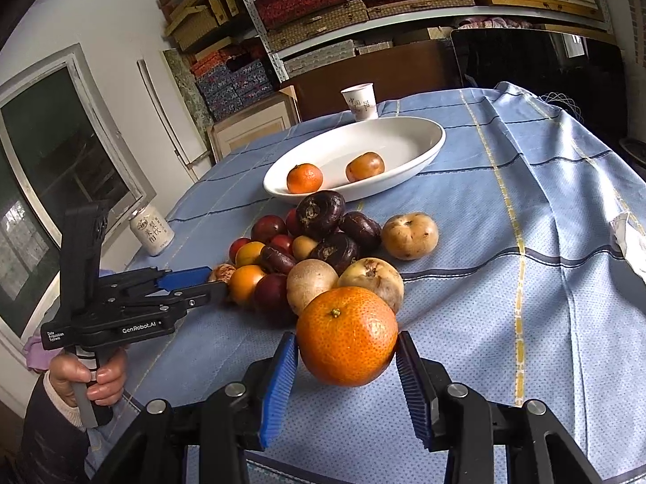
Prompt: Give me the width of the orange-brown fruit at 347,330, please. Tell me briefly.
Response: The orange-brown fruit at 347,330 is approximately 4.3 cm in width.

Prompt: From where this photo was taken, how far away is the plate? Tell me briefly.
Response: The plate is at a depth of 37.5 cm.

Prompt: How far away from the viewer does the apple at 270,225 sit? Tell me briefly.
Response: The apple at 270,225 is at a depth of 27.1 cm.

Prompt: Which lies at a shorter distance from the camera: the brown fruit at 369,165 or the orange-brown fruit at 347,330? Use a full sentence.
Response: For the brown fruit at 369,165 versus the orange-brown fruit at 347,330, closer to the camera is the orange-brown fruit.

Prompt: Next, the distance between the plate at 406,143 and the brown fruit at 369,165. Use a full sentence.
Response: The plate at 406,143 and the brown fruit at 369,165 sit about 14.1 cm from each other.

